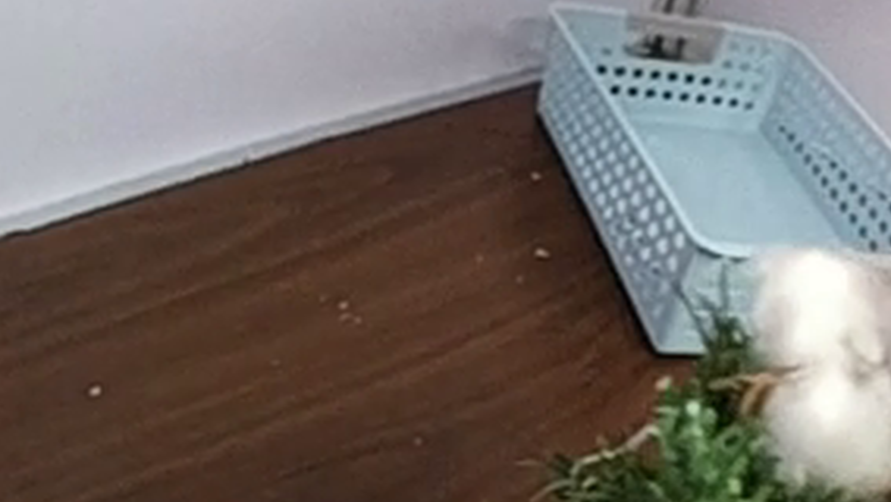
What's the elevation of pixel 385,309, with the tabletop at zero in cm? 0.0 cm.
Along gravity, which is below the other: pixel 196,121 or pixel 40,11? Pixel 196,121.
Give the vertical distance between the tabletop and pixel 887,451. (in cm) 22.6 cm.
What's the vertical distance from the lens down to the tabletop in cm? 36.0 cm.
